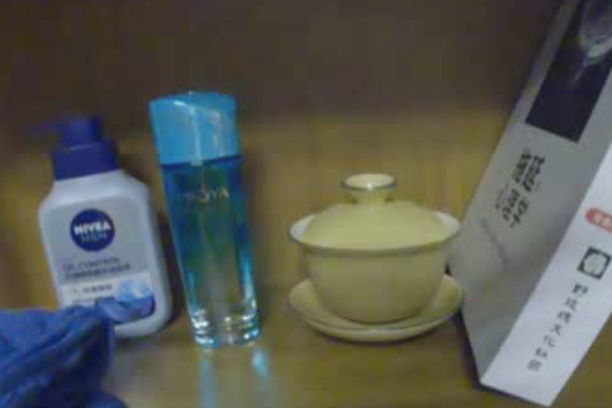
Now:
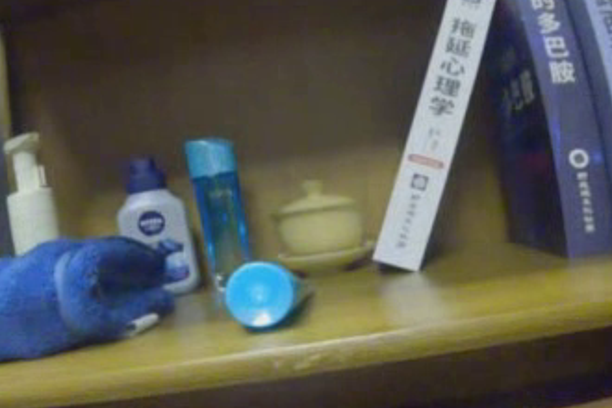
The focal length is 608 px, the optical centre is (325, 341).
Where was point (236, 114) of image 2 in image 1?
[241, 38]
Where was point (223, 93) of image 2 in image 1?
[222, 2]
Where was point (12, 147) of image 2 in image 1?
out of view
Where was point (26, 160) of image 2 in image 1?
out of view
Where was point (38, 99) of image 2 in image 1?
out of view
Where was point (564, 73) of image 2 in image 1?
out of view
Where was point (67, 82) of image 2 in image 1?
out of view
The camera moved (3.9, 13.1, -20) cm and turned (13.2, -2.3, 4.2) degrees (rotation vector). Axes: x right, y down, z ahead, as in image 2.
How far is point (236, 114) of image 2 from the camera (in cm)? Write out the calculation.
Same point in image 1: (241, 38)
Lens distortion: too large to triangulate
Estimated depth ≈ 54.7 cm
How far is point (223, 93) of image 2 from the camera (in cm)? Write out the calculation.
Same point in image 1: (222, 2)
Lens distortion: too large to triangulate
Estimated depth ≈ 54.2 cm
